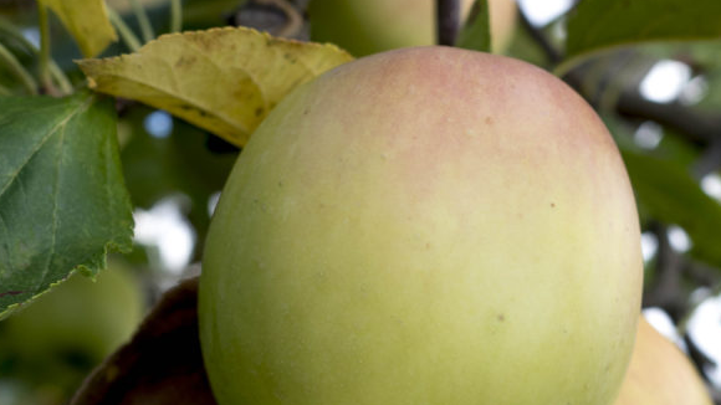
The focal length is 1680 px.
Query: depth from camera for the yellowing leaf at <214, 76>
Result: approximately 28.9 centimeters
